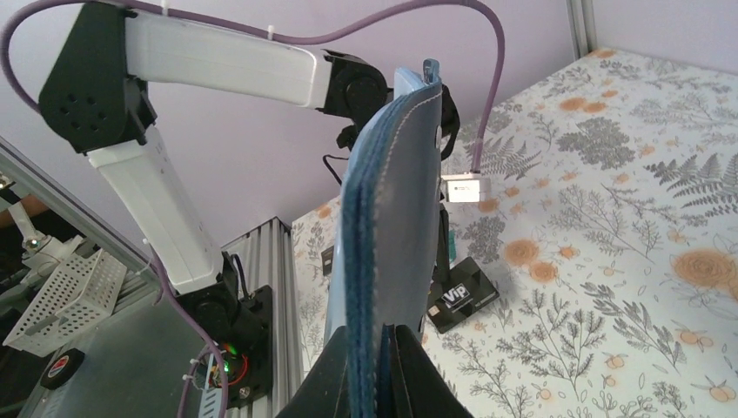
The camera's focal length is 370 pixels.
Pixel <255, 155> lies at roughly 0.732 m from the camera.
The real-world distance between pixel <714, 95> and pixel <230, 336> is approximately 0.733 m.
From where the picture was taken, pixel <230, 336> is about 0.506 m away.
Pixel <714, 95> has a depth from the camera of 0.501 m.
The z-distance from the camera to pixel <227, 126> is 0.691 m.
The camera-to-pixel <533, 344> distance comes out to 0.375 m.
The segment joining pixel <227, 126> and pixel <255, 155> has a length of 0.074 m.
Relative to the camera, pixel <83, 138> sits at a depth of 0.326 m.
